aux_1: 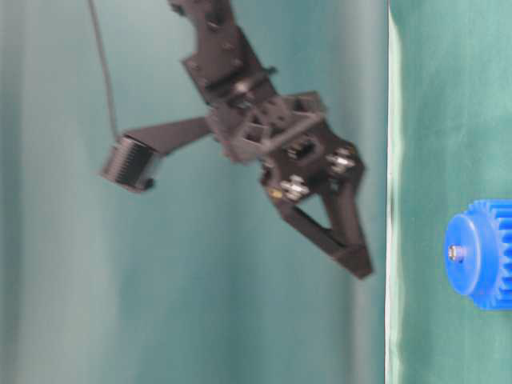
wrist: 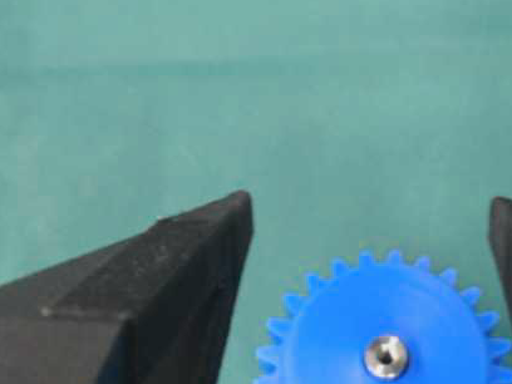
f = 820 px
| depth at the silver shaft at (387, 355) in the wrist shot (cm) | 23.2 |
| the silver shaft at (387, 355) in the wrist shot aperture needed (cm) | 1.2 |
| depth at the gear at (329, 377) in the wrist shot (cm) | 23.1 |
